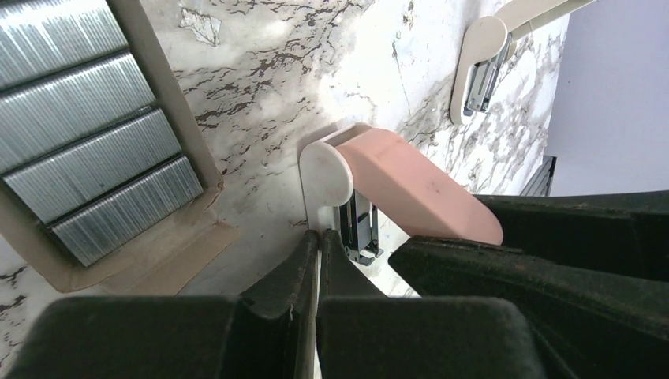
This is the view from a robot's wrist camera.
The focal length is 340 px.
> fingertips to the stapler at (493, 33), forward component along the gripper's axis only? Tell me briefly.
0.124 metres.
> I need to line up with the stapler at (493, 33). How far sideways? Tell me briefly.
I'd say 0.103 metres right.
